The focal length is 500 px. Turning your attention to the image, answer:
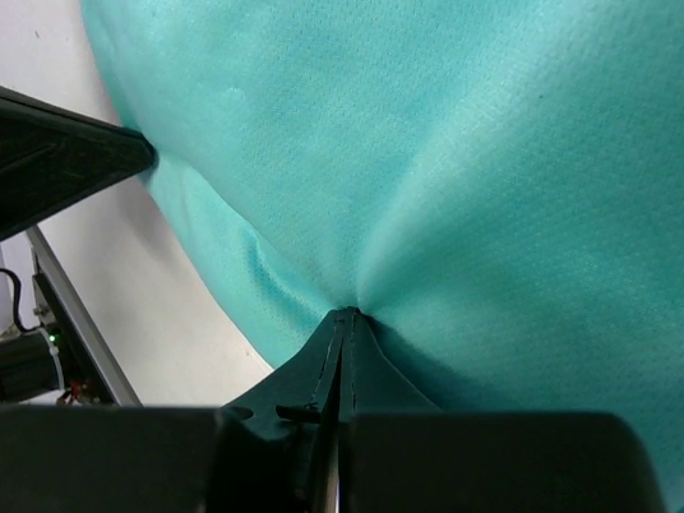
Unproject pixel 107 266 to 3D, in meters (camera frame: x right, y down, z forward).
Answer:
(-0.165, 0.007, 0.359)

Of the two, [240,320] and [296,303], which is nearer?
[296,303]

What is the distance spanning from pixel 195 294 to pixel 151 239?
0.05 metres

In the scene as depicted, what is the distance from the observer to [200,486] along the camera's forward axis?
0.104ft

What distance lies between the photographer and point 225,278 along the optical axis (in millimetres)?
182

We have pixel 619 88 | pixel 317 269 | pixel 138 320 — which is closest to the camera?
pixel 619 88

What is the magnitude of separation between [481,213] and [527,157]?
0.045 feet

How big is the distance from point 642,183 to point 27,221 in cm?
23.0

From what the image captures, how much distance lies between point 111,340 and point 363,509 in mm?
414

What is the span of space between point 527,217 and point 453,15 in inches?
1.52

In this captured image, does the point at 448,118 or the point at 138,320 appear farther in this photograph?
the point at 138,320

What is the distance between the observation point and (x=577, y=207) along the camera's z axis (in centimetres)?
8.0

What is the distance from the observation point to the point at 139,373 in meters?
0.36

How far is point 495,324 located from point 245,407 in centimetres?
5.3

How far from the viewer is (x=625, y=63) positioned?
0.226 feet

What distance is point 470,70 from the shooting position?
0.09m

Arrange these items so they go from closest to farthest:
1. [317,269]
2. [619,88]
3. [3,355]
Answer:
[619,88]
[317,269]
[3,355]

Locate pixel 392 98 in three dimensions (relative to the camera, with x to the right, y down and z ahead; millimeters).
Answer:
(11, -33, 104)

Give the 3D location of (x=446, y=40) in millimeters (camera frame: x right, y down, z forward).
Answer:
(19, -40, 92)

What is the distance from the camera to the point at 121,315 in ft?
1.18

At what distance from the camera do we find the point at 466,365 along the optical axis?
0.363ft

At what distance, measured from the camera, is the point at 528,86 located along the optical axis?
0.08 m
